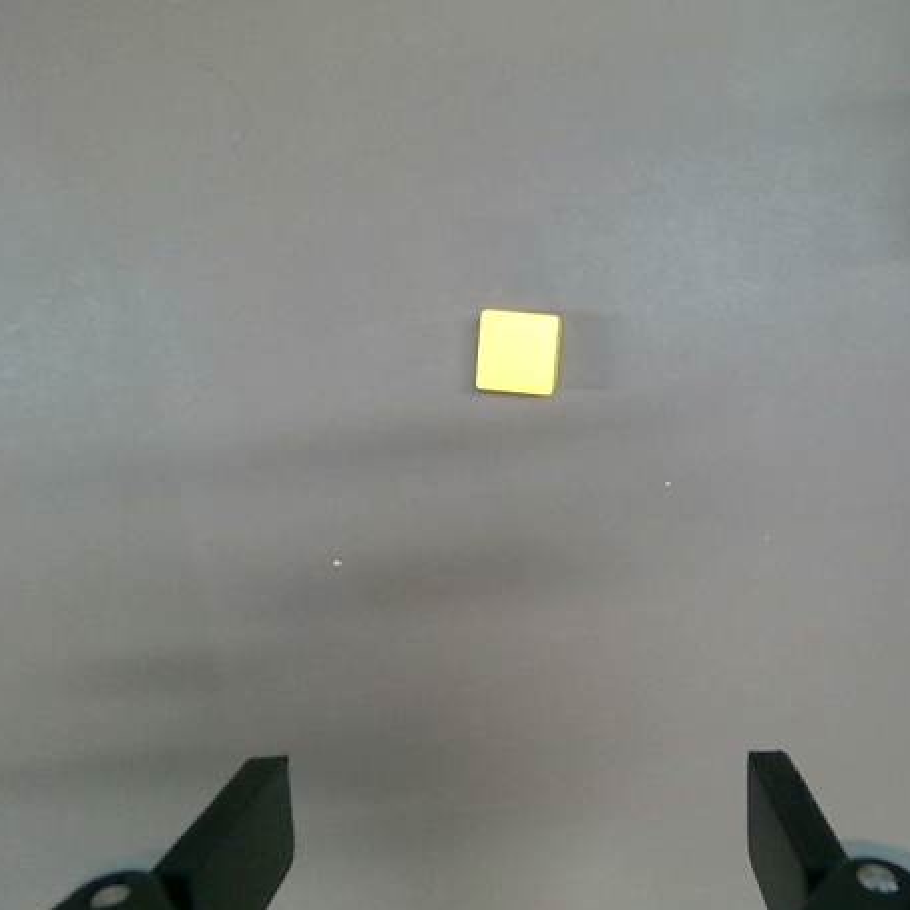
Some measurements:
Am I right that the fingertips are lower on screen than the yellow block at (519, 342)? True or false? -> True
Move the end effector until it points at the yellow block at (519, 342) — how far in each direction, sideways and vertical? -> 0.019 metres left / 0.111 metres up
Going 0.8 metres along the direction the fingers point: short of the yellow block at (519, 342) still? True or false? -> False
